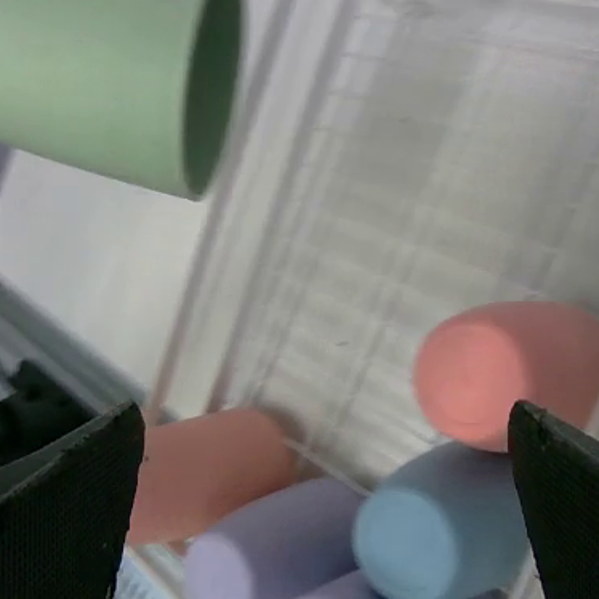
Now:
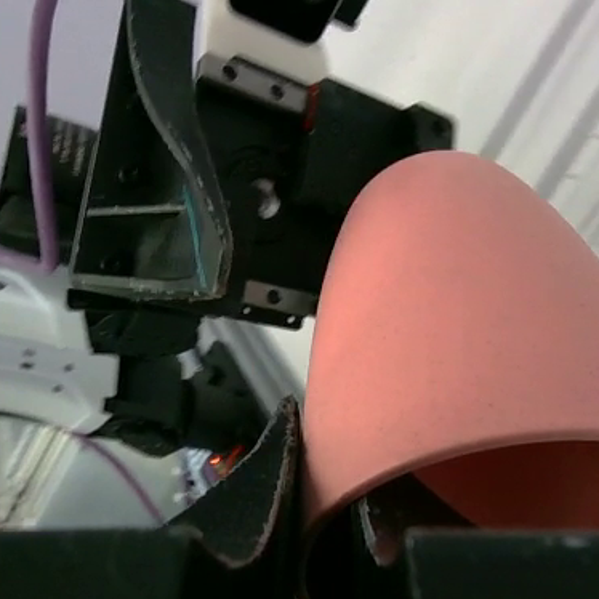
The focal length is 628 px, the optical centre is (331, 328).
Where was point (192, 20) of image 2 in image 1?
moved
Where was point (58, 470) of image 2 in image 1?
out of view
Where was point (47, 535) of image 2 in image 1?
on the gripper
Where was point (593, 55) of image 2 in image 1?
[314, 26]
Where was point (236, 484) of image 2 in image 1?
on the gripper
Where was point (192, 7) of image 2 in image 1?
moved
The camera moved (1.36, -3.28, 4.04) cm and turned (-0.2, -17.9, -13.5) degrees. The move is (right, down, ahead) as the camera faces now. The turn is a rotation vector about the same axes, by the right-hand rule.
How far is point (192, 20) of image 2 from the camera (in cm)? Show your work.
Same point in image 1: it moved, so can't triangulate
Depth by eye: about 20.4 cm
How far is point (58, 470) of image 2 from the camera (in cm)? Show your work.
Same point in image 1: out of view, so can't triangulate
Depth by eye: about 91.2 cm
